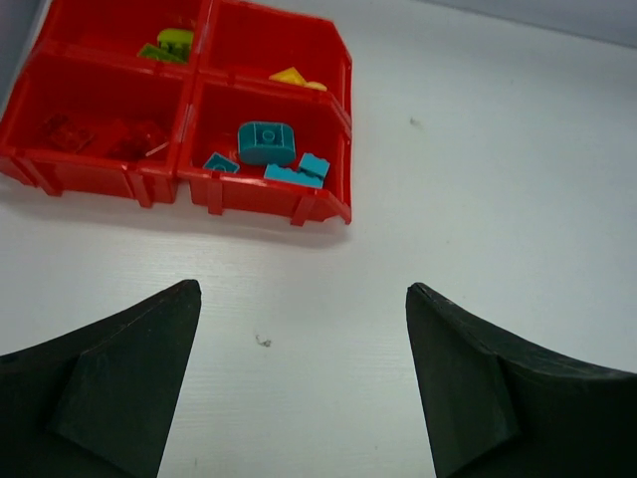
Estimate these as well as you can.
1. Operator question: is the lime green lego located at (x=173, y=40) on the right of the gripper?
no
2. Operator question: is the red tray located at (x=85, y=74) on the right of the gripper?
no
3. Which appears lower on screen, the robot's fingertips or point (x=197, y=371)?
Point (x=197, y=371) is lower in the image.
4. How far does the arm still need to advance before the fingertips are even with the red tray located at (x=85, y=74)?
Estimated 28.4 cm.
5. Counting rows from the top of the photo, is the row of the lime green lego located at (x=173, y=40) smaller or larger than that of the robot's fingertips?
The row number is smaller for the lime green lego located at (x=173, y=40).
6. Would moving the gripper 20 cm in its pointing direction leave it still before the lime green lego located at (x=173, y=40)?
yes
